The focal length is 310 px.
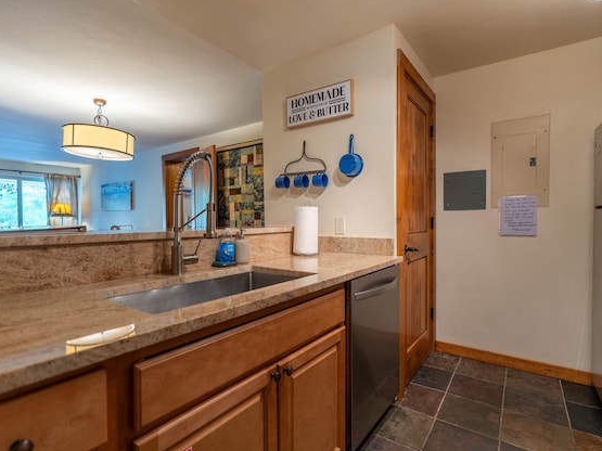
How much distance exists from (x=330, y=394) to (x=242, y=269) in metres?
0.68

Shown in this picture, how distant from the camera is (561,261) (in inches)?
81.1

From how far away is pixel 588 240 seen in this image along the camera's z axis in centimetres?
198

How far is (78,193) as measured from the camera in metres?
6.28

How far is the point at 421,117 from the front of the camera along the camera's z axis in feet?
7.40

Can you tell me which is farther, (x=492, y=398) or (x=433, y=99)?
(x=433, y=99)

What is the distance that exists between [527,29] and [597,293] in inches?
65.3

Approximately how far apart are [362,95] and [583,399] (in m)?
2.25

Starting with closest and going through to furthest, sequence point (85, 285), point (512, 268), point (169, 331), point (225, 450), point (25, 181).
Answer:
1. point (169, 331)
2. point (225, 450)
3. point (85, 285)
4. point (512, 268)
5. point (25, 181)

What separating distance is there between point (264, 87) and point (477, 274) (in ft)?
7.17

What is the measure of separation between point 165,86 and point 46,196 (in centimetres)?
494

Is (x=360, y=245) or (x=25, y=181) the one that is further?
(x=25, y=181)

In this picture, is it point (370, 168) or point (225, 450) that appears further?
point (370, 168)

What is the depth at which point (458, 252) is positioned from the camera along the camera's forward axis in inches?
95.3

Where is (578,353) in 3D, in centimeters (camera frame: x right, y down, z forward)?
(185, 85, 201)

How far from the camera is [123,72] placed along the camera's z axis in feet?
7.95

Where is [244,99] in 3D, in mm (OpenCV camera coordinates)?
(-532, -1199, 2947)

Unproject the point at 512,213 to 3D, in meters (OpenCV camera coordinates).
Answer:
(1.53, -0.09, 2.21)

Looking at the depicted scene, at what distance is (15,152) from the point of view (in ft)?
16.5

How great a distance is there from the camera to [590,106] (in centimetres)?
196

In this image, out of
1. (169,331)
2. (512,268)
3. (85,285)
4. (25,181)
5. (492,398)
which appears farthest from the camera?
(25,181)

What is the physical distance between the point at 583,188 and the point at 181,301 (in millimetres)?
2504

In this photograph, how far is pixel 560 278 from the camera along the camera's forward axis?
207 cm
